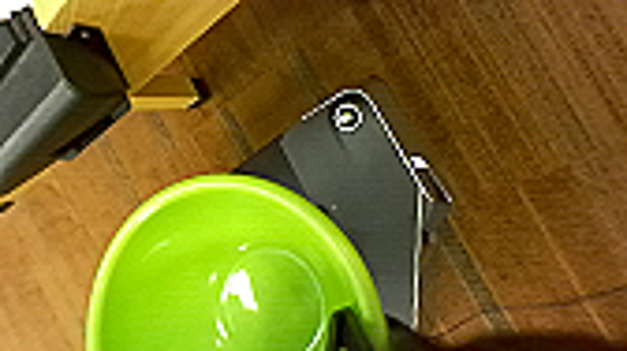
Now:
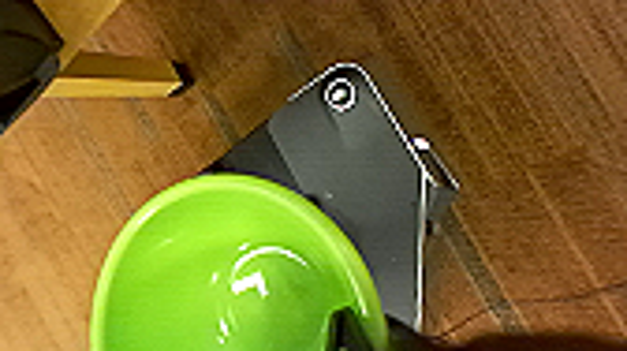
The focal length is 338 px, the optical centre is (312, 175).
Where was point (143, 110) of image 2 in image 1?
[161, 121]
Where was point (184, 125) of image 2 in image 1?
[199, 135]
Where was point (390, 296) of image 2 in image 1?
[388, 299]
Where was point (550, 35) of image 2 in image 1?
[538, 64]
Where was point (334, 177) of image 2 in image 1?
[339, 190]
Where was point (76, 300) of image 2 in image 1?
[89, 299]
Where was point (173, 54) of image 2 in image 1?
[192, 71]
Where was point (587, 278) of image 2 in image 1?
[572, 286]
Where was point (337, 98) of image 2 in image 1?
[345, 121]
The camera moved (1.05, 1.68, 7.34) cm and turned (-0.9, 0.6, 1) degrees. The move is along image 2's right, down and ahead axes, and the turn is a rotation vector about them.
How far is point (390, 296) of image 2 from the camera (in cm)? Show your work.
In image 1: (388, 299)
Lens distortion: small
Corrected for the turn = (388, 299) rotated by (0.9, -0.6, -1) degrees = (386, 291)
Shift in y = 291 - 296 = -5 px, too small to triangulate
Depth ~ 62.7 cm
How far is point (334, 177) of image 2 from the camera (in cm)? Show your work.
In image 1: (339, 190)
Lens distortion: small
Corrected for the turn = (339, 190) rotated by (0.9, -0.6, -1) degrees = (336, 184)
Shift in y = 184 - 177 = 7 px, too small to triangulate
Depth ~ 62.9 cm
